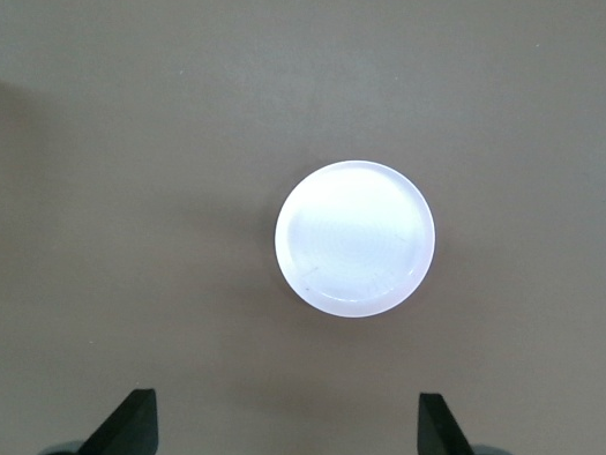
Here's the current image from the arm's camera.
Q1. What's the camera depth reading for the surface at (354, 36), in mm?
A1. 492 millimeters

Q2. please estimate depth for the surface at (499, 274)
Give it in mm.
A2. 529 millimeters

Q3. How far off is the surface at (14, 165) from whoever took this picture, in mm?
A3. 532 millimeters

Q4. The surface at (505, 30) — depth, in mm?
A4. 484 millimeters

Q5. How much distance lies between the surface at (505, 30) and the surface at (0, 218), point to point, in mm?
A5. 620 millimeters

